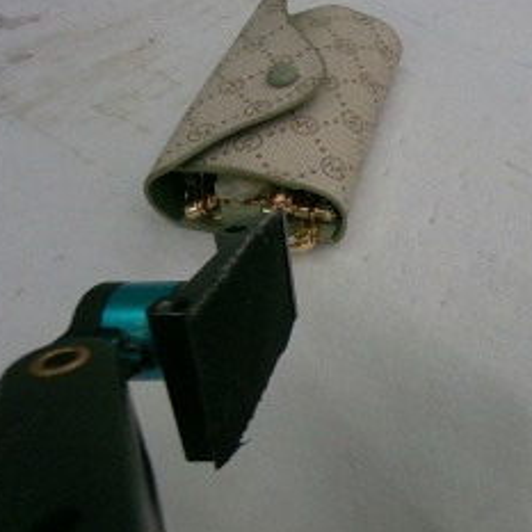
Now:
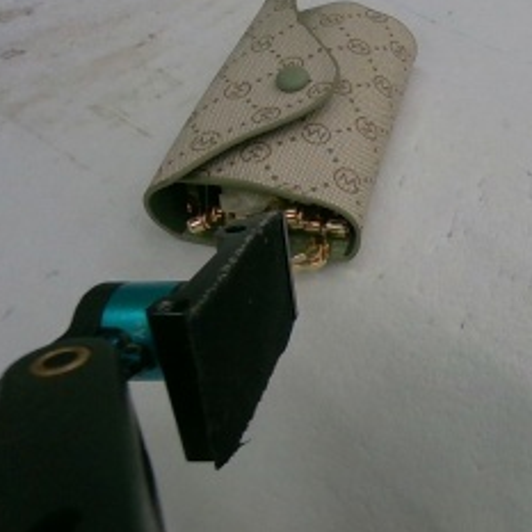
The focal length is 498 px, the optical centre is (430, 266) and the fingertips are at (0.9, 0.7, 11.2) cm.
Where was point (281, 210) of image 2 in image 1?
[272, 198]
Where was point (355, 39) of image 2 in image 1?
[342, 40]
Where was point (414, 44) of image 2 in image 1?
[399, 44]
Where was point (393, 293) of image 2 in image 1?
[378, 274]
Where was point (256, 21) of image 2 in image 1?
[249, 24]
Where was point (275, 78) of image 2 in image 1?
[266, 75]
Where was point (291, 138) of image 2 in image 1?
[281, 129]
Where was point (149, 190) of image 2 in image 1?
[148, 178]
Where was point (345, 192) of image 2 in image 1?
[331, 179]
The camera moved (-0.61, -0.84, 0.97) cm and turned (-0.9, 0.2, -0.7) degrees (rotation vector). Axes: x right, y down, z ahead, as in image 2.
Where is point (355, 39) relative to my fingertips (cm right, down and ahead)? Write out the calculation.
In image 1: (342, 40)
Lens distortion: small
Corrected for the turn = (342, 40) rotated by (0.9, -0.2, 0.7) degrees = (342, 29)
Disparity in x = 342 − 355 = -13 px
Pixels from centre = 342 − 430 = -88 px
Depth = (focal length × move right − pixels from centre × move ahead) ÷ disparity = (498 × (-0.61) − (-88) × 0.97) ÷ (-13) = (-303.78 − (-85.36)) ÷ (-13) = -218.42 ÷ (-13) = 16.8 cm
Right of the camera = (x − centre x) × depth ÷ focal length = (355 − 430) × 16.8 ÷ 498 = -2.5 cm
Down from the camera = (y − centre y) × depth ÷ focal length = (39 − 266) × 16.8 ÷ 498 = -7.7 cm
From the fingertips = (right, down, depth) − fingertips = (-2.5, -7.7, 16.8) − (0.9, 0.7, 11.2) = (-3.4, -8.4, 5.6) cm
Between the fingers? no
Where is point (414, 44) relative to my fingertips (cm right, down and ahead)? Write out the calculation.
In image 1: (399, 44)
Lens distortion: small
Corrected for the turn = (399, 44) rotated by (0.9, -0.2, 0.7) degrees = (400, 34)
Disparity in x = 400 − 414 = -14 px
Pixels from centre = 400 − 430 = -30 px
Depth = (focal length × move right − pixels from centre × move ahead) ÷ disparity = (498 × (-0.61) − (-30) × 0.97) ÷ (-14) = (-303.78 − (-29.1)) ÷ (-14) = -274.68 ÷ (-14) = 19.6 cm
Right of the camera = (x − centre x) × depth ÷ focal length = (414 − 430) × 19.6 ÷ 498 = -0.6 cm
Down from the camera = (y − centre y) × depth ÷ focal length = (44 − 266) × 19.6 ÷ 498 = -8.7 cm
From the fingertips = (right, down, depth) − fingertips = (-0.6, -8.7, 19.6) − (0.9, 0.7, 11.2) = (-1.5, -9.4, 8.4) cm
Between the fingers? no
